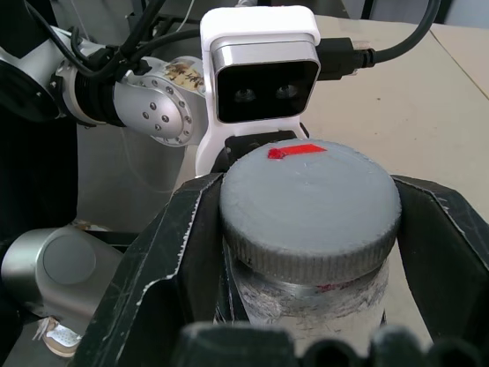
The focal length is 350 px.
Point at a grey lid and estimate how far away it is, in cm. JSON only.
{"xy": [312, 219], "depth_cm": 8.2}
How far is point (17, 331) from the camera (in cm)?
32.2
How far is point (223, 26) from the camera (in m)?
0.128
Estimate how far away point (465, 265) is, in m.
0.063
